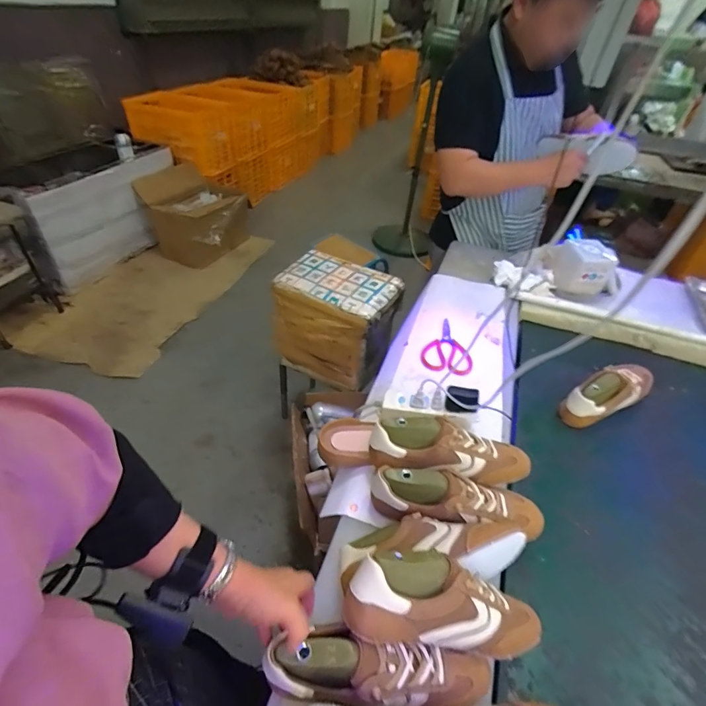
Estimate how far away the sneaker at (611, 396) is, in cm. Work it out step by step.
Edge pixels: (558, 416), (650, 371)
True size across the line of sight ≈ 22.1 cm
Size in the image = sqrt((650 - 558)^2 + (416 - 371)^2) = 102 px
Focal length ≈ 400 px
Distance = focal length * true size / size in the image = 400 * 22.1 / 102 = 86.7 cm
